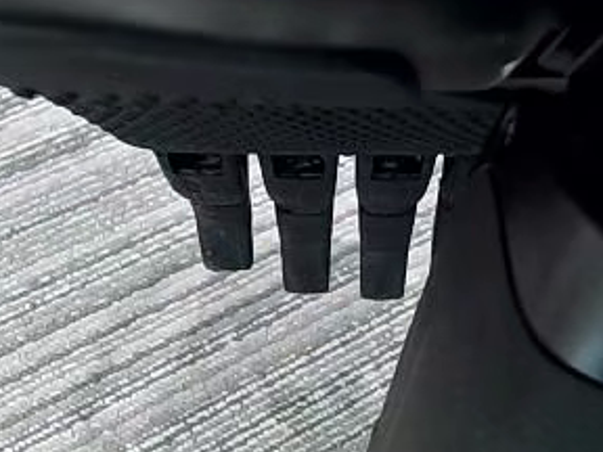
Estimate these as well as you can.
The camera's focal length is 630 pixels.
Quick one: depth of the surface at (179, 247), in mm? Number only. 441
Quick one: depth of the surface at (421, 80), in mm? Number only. 63
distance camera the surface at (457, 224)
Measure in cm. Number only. 7.0
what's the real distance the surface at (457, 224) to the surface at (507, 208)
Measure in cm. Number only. 0.9
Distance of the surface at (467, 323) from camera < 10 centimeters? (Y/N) Y.
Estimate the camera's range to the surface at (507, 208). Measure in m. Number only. 0.061
